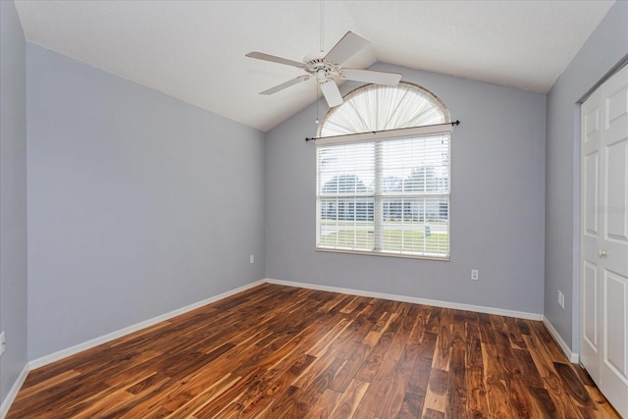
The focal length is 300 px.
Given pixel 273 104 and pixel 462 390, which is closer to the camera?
pixel 462 390

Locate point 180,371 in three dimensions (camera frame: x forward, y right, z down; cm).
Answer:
(227, -102, 123)

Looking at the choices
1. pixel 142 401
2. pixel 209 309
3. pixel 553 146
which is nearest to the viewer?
pixel 142 401

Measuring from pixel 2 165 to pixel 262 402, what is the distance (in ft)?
7.14

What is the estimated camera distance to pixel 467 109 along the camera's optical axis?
3641mm

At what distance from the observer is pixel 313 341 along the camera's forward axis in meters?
2.78

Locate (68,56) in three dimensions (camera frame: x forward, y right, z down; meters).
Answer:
(2.48, -2.05, -1.28)

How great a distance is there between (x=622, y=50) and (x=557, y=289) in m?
2.08

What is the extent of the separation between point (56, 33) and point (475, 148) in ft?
13.7

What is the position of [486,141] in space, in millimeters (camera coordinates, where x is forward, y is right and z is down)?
(3547, 2054, -807)

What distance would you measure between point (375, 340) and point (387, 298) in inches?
53.2

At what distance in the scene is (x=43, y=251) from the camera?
2.34m

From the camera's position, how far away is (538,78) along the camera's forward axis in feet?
9.83

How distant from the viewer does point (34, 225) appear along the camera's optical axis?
2.29 metres

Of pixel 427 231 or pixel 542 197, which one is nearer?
pixel 542 197

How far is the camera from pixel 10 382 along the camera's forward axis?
6.23ft

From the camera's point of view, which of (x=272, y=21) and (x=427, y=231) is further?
(x=427, y=231)

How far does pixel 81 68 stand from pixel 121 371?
254 cm

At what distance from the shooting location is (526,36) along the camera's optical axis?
237cm

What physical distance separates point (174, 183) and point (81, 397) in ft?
7.02

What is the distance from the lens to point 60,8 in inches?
82.0

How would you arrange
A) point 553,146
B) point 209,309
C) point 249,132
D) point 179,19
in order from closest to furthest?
1. point 179,19
2. point 553,146
3. point 209,309
4. point 249,132

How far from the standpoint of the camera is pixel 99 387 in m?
2.06
